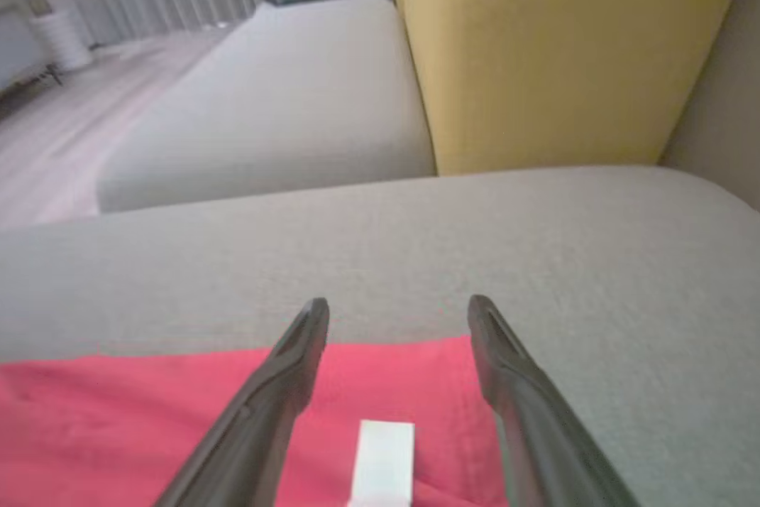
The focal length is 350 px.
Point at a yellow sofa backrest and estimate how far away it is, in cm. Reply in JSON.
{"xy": [558, 74], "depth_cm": 38.1}
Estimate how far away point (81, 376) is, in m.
0.203
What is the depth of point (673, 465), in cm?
17.0
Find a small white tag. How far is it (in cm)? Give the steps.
Position in the image: (384, 459)
Opposite edges: (355, 463), (412, 465)
Size in the image = √((412 - 355)² + (465 - 463)²) = 57 px
Actual size ≈ 2.6 cm
Distance from the camera = focal length · actual size / size in the image = 350 · 2.6 / 57 = 16.0 cm
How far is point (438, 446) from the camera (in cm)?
16.3
